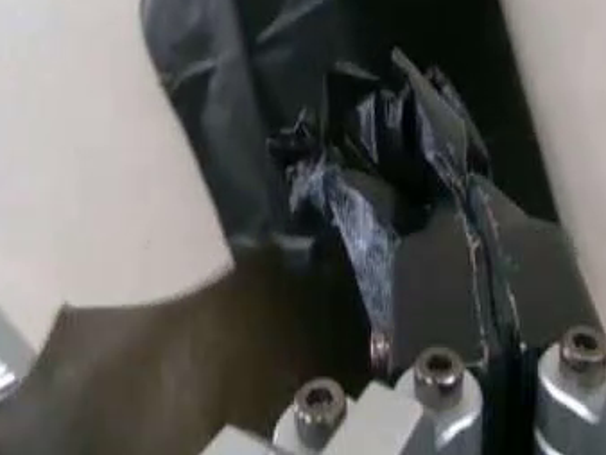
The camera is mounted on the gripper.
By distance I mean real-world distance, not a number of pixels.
Going straight from point 492,203 to point 17,244 covers 730 mm.
In camera coordinates, point 490,56 has a depth of 402 mm.
The distance from point 490,56 to point 508,226 is 311 mm.
The scene depth at point 17,244 is 753 mm.
In this photo, of point 180,77 and point 524,258, the one closer to the camera is point 524,258.
When point 13,273 and point 492,203 are compared by camera distance, the farther is point 13,273.
